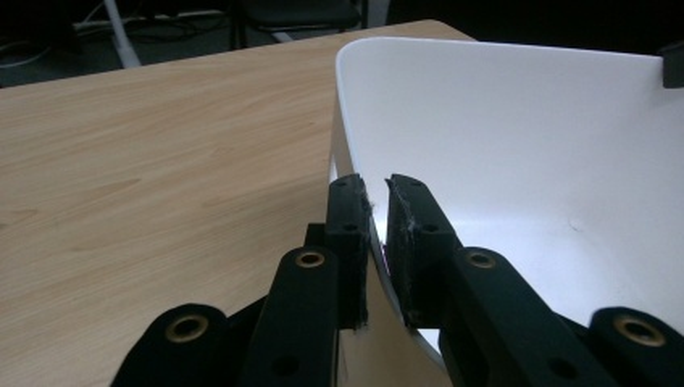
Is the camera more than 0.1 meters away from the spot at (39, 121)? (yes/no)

yes

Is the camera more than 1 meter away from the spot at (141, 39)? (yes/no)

yes

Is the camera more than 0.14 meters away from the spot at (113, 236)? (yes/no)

yes

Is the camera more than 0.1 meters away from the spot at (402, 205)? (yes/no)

no

